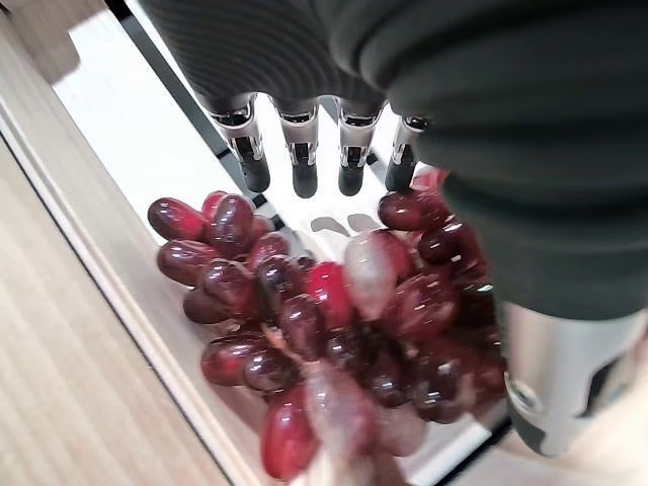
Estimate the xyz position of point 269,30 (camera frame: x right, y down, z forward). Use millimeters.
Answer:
(-12, -46, 63)

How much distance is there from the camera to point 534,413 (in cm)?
8.7

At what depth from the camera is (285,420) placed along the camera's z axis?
0.383 feet

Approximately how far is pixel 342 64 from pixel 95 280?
0.412 ft

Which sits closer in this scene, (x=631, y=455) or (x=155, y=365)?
(x=631, y=455)

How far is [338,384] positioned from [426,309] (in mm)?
43

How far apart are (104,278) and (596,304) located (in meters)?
0.158

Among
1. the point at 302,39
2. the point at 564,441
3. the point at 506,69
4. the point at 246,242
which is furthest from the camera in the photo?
the point at 246,242

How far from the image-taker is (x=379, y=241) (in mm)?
130

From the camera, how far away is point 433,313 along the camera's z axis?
0.119m

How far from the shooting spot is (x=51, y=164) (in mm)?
143

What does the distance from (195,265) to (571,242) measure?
0.138m

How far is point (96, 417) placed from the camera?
12.1 centimetres

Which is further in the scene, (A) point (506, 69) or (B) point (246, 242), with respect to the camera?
(B) point (246, 242)

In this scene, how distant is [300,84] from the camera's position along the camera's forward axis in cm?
8.0

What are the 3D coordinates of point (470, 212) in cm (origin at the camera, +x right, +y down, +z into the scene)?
(2.8, -1.0, 6.4)

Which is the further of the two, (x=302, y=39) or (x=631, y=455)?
(x=631, y=455)

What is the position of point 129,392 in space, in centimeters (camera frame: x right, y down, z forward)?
(-7.8, 5.0, 12.4)

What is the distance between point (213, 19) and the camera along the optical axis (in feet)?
0.203

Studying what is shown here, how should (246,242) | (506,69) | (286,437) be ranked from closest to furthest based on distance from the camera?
(506,69)
(286,437)
(246,242)

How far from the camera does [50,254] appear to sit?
0.423ft

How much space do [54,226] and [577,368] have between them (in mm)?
183

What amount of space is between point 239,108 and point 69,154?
125 mm
